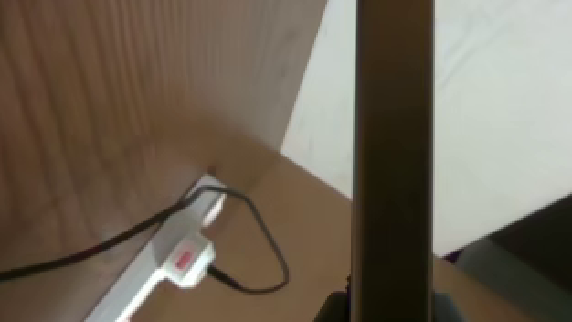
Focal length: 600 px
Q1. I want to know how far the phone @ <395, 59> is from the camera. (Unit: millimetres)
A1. 65 millimeters

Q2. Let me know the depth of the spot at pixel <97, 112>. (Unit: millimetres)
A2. 318 millimeters

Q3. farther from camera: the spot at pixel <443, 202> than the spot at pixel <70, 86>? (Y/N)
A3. Y

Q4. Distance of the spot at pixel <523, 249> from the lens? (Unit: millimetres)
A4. 1068 millimeters

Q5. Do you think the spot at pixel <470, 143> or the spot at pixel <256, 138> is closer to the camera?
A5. the spot at pixel <470, 143>

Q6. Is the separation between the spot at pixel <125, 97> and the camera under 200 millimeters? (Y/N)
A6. N

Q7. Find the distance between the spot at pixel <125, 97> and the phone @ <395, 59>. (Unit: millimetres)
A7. 288 millimeters

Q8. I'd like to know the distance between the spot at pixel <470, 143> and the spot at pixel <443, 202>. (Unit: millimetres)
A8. 204 millimeters

